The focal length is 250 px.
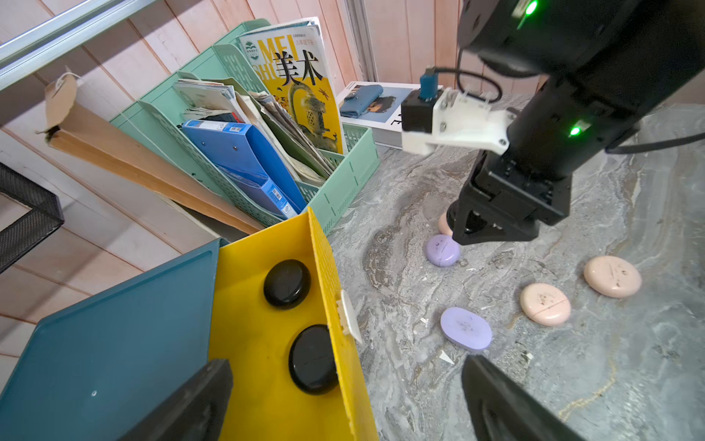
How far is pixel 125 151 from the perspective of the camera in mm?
264

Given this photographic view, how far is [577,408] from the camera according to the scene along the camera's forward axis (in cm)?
25.8

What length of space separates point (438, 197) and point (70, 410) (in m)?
0.495

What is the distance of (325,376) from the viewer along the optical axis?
18.6cm

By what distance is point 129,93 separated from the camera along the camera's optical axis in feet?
1.331

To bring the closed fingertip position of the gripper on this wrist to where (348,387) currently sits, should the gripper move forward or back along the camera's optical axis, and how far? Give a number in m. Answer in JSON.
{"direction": "forward", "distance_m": 0.050}

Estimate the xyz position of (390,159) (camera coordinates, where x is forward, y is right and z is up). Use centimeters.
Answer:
(55.0, 9.7, 13.6)

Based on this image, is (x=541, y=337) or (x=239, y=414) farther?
(x=541, y=337)

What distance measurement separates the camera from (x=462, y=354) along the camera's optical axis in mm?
314

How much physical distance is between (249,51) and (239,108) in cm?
20.4

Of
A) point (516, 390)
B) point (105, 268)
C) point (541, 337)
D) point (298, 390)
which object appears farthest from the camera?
point (105, 268)

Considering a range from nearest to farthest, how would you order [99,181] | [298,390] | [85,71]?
[298,390] < [85,71] < [99,181]

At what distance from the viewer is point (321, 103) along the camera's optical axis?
47.9 centimetres

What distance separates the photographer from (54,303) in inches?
16.22

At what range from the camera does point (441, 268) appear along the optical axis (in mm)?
381

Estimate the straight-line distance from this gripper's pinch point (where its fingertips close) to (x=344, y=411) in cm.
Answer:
11.6

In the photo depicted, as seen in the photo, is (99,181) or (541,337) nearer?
(541,337)

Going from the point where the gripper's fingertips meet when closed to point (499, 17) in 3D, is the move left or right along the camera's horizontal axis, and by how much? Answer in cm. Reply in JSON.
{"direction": "right", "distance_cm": 6.9}

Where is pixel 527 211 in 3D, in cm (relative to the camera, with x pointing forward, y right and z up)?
(18.6, 13.6, 0.9)

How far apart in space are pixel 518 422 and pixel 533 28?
0.142 m

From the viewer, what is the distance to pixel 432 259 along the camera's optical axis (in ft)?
1.234

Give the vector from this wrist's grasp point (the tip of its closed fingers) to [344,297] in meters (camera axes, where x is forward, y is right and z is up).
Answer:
(0.098, -0.001, -0.002)

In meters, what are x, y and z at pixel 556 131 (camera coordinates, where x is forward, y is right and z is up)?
(0.161, 0.137, 0.057)

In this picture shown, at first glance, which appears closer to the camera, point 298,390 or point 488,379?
point 488,379

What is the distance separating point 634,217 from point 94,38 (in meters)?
0.805

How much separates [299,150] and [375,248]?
0.215 meters

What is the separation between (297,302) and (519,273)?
30.9 cm
